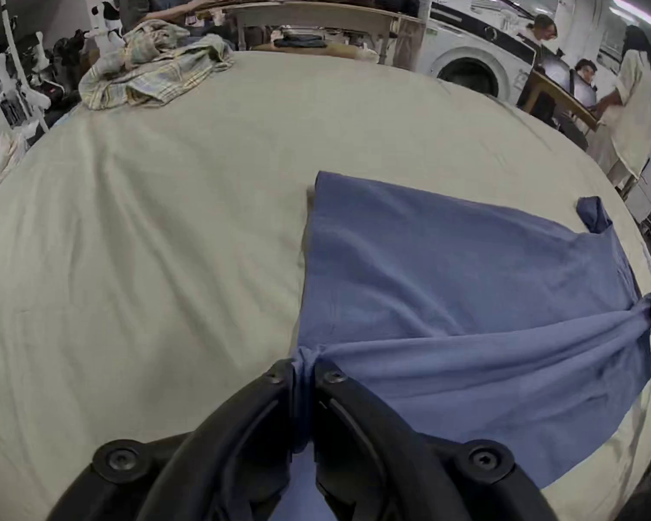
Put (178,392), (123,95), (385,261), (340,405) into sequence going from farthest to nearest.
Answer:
(123,95) → (385,261) → (178,392) → (340,405)

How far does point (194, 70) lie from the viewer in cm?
33.4

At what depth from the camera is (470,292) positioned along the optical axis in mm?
161

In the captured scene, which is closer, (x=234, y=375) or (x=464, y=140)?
(x=234, y=375)

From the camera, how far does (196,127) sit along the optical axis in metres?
0.251

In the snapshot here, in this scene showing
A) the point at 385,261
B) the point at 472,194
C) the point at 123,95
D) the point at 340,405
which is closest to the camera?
the point at 340,405

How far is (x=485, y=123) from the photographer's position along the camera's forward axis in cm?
39.0

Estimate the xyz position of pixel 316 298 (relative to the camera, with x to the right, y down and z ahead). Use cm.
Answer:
(-0.5, 2.4, 15.3)

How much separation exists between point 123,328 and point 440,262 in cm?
22.9

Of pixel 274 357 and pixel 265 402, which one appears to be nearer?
pixel 265 402

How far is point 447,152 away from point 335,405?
0.324 metres

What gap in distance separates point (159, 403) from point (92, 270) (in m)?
0.125

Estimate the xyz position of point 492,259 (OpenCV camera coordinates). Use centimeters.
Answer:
(14.3, 0.0, 18.0)

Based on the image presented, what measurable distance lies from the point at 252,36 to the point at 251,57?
0.968 metres

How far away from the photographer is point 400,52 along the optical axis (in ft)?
2.974

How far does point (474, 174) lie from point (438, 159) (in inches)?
2.02

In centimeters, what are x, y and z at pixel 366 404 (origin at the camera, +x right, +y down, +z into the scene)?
(1.5, 4.9, 7.4)

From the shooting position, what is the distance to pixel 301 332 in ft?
0.462

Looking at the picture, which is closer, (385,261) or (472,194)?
(385,261)

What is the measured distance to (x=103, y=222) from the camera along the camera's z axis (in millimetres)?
163

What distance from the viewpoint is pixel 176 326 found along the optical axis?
13.4 centimetres

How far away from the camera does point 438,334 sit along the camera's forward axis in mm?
142

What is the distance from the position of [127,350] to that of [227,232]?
0.371ft
